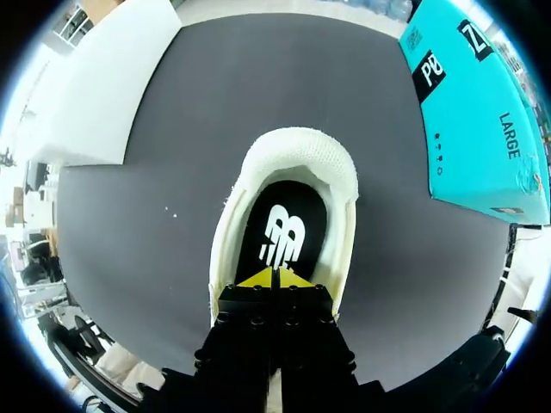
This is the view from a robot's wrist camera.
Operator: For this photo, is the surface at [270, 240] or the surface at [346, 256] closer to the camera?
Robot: The surface at [346, 256].
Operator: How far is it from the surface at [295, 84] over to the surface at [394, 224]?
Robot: 0.189 metres.
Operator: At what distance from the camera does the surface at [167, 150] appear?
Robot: 0.184 metres.
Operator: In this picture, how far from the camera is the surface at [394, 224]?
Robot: 0.165 metres.
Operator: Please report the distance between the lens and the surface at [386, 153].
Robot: 0.167 metres.
